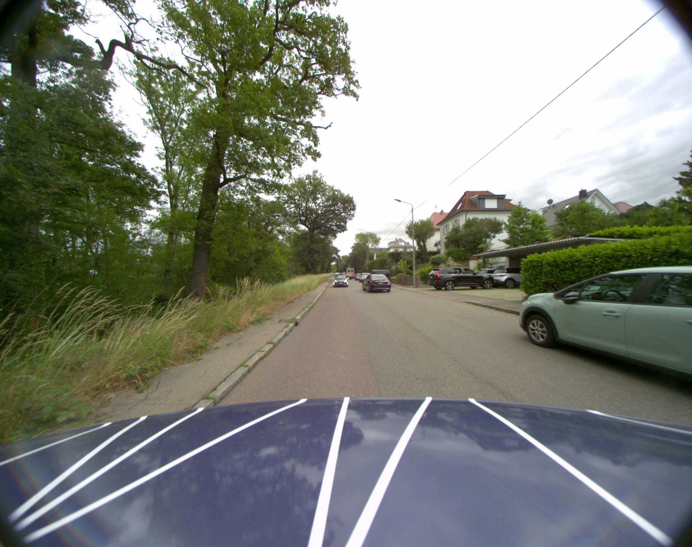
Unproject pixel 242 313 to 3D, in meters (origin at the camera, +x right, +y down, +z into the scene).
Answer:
(-3.17, 1.13, 7.30)

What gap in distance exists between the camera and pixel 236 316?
6.67 m

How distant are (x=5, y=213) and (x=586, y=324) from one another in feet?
29.6

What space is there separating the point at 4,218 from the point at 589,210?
1547 inches

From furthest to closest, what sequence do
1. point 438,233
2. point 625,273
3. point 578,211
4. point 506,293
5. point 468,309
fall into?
point 438,233, point 578,211, point 506,293, point 468,309, point 625,273

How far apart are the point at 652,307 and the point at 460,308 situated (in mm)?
7875

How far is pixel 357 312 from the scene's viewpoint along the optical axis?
34.8 ft

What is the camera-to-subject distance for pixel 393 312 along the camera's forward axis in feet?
33.4

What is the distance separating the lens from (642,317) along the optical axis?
307 centimetres

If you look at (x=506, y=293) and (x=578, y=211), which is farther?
(x=578, y=211)

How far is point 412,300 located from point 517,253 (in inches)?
454

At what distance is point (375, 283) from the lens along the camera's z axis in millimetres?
18514

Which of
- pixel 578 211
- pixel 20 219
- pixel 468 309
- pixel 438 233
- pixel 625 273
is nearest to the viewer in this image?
pixel 20 219

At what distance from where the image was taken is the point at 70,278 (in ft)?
31.9

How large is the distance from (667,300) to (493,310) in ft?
21.1

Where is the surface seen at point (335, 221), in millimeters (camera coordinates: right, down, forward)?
(-2269, -10036, 44898)

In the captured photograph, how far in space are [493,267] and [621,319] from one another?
24.8 metres

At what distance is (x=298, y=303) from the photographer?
43.2 feet

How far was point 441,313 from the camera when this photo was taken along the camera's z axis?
967 cm

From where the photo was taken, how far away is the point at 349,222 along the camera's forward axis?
47.6 m

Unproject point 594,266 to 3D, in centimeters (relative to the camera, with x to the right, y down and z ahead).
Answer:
(705, -26, 692)

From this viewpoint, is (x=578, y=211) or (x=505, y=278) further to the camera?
(x=578, y=211)

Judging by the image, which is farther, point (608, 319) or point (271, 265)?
point (271, 265)
